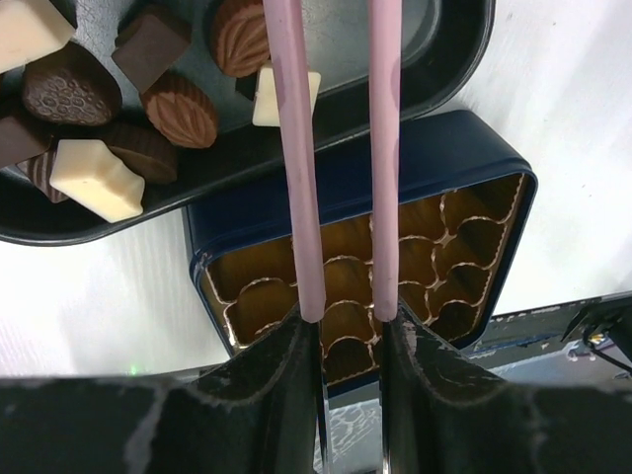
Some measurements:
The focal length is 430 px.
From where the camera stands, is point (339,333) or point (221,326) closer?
point (221,326)
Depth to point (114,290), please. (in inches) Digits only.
10.4
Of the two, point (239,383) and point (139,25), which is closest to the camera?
point (239,383)
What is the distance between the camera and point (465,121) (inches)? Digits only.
9.2
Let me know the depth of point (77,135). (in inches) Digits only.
7.1
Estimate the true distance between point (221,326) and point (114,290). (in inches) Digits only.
3.1
